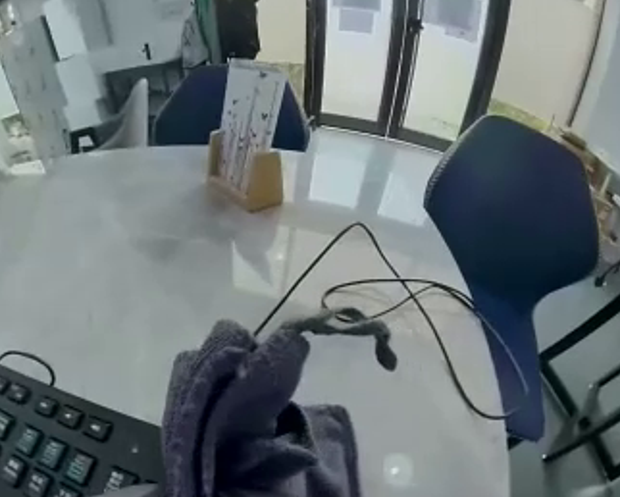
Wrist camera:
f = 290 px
Prompt: What is the direct line distance between the spot at (199,228) and the spot at (77,151) (inches)?
Response: About 48.7 inches, straight-line.

Prompt: What is the direct line distance between the spot at (29,126) and the spot at (166,137) (inches)?
Response: About 142.1 inches, straight-line.

Prompt: What is the direct line distance between the spot at (447,276) and the spot at (156,222) (inches)?
Response: About 11.4 inches, straight-line.

